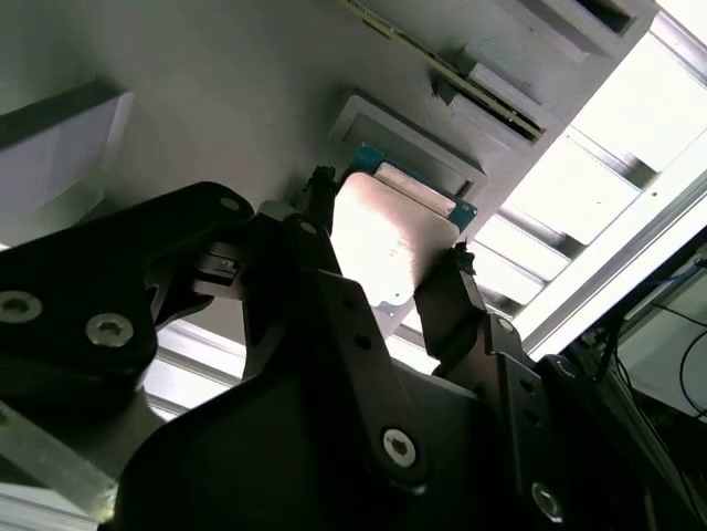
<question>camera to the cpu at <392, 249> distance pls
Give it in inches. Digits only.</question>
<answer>5.7</answer>
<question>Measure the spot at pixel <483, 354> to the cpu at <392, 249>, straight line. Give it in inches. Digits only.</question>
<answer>2.0</answer>
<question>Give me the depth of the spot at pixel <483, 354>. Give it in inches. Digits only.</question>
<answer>4.2</answer>
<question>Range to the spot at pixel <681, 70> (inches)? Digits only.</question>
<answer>6.1</answer>
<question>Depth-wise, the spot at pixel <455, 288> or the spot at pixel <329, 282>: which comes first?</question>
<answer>spot at pixel <329, 282></answer>
